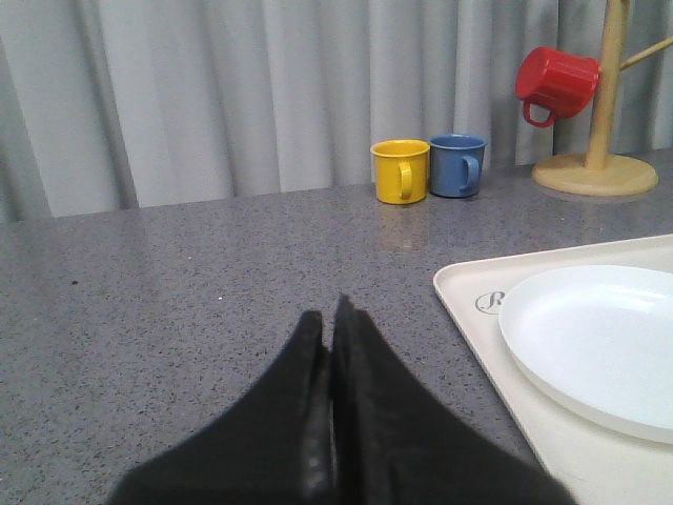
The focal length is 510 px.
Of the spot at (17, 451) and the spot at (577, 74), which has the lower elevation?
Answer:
The spot at (17, 451).
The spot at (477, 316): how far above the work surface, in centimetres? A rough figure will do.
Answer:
0 centimeters.
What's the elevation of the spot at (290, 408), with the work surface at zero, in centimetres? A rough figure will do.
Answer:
19 centimeters.
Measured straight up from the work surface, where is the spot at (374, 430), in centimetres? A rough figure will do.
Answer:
19 centimeters.
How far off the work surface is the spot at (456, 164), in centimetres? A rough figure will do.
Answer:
5 centimeters.
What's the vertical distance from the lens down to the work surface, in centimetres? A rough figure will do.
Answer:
24 centimeters.
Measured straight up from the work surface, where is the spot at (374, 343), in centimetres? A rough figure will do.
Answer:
18 centimeters.
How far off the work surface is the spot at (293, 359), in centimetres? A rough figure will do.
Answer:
18 centimeters.
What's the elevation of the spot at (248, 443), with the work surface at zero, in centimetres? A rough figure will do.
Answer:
19 centimeters.
